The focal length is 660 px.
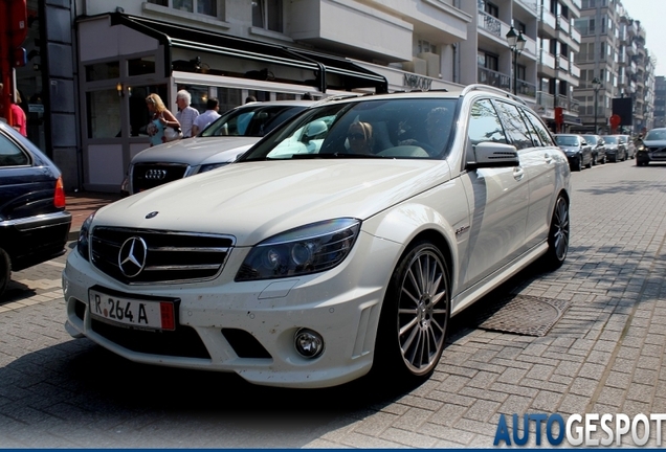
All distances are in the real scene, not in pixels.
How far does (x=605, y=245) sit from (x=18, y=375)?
6.43m

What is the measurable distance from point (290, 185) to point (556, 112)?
148 feet

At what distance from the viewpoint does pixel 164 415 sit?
3.15 metres

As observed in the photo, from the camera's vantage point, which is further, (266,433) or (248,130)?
(248,130)

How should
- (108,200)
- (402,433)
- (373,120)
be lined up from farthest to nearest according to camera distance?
(108,200)
(373,120)
(402,433)

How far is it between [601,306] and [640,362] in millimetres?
1299

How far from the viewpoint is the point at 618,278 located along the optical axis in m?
5.98

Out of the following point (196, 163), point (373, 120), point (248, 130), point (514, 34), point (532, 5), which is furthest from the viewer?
point (532, 5)

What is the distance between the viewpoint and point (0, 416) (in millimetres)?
3180

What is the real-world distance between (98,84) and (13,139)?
347 inches

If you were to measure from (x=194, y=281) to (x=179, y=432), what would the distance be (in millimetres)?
684

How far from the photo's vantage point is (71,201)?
12148 millimetres

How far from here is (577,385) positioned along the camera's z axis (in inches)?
136

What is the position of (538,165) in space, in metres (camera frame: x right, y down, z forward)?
(1.74, -0.51, 5.54)

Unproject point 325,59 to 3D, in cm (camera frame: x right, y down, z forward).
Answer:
(-23, -494, 1941)

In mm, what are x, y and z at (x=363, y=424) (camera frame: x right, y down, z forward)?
(143, 918, 3037)

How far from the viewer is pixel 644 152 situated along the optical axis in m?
27.6

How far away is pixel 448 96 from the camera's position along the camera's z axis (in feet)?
15.3

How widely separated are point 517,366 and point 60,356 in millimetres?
2747

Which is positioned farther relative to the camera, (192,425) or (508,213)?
(508,213)

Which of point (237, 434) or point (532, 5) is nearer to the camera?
point (237, 434)

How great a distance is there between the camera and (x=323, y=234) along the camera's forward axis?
9.68 ft

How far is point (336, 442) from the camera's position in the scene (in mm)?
2850
